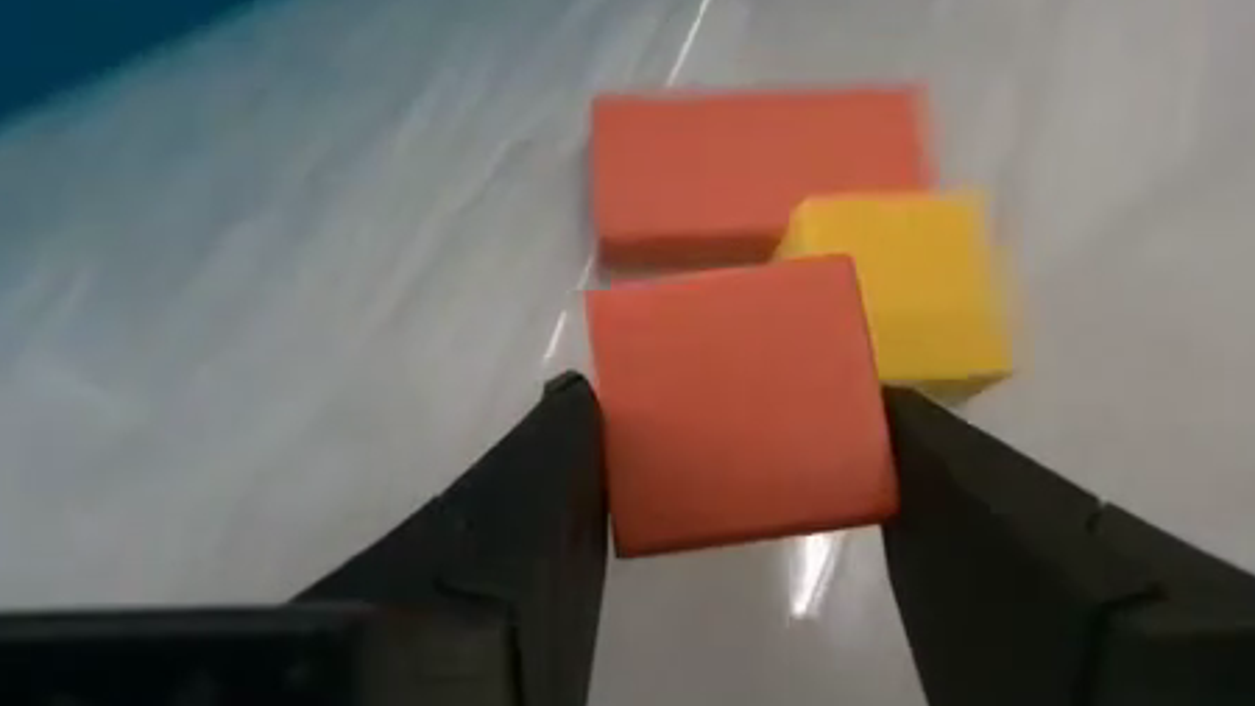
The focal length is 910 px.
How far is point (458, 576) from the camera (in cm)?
6.1
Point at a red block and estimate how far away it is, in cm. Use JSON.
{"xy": [732, 350], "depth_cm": 10.1}
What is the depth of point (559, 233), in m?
0.173
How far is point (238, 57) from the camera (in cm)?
18.3
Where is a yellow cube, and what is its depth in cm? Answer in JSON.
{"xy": [913, 238], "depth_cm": 14.2}
